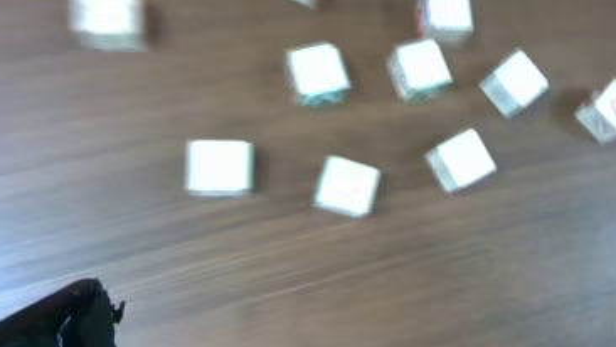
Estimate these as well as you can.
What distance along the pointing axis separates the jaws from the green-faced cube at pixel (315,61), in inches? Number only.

10.9

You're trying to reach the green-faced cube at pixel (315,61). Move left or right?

left

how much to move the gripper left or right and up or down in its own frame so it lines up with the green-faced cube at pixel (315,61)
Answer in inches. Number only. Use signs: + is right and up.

-1.7, -2.3

